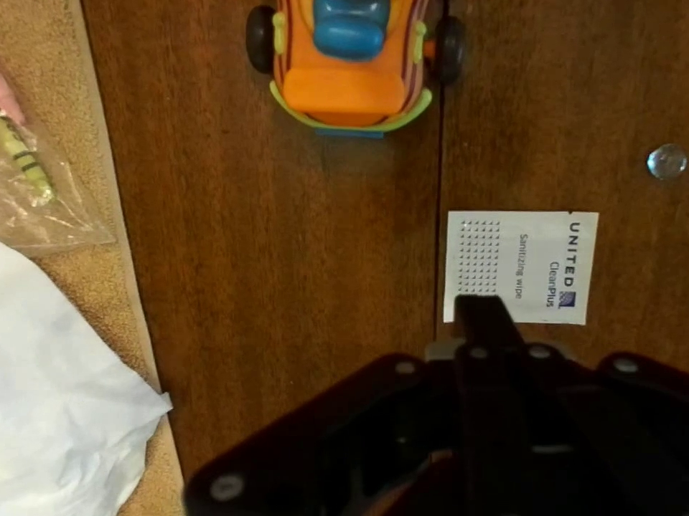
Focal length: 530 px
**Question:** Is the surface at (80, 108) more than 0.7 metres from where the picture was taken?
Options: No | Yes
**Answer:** No

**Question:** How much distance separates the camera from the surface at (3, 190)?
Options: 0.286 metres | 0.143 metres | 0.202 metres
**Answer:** 0.286 metres

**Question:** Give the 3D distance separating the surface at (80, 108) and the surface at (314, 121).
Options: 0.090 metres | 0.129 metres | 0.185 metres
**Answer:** 0.129 metres

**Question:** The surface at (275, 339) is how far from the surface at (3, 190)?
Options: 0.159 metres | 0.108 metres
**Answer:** 0.159 metres

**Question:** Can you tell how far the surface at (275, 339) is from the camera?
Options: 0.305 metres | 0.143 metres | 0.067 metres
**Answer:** 0.305 metres

